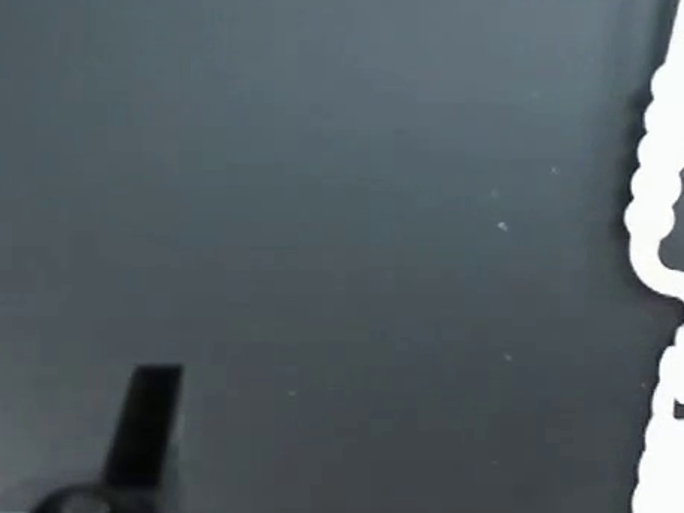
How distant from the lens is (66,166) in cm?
43.5

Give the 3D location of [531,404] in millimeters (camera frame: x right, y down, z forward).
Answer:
(76, 60, 443)

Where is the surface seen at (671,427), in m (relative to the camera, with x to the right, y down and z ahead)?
(0.130, 0.068, 0.442)

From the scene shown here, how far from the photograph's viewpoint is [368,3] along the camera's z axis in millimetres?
427

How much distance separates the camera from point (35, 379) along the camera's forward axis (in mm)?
444

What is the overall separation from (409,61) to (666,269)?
12.9 centimetres

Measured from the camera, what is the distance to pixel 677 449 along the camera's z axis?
1.454 ft

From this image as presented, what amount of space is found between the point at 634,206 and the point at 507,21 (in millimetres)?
86

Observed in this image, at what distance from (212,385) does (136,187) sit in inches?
3.39

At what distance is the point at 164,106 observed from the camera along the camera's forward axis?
0.432 meters

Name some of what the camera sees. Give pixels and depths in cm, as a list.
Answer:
- bumpy white handle (668, 460): 44.4 cm
- duster (660, 179): 42.7 cm

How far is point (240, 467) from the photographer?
44.7 centimetres

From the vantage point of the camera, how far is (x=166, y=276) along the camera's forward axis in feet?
1.439

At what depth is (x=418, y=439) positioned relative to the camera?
1.460 ft

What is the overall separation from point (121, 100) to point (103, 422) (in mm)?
132
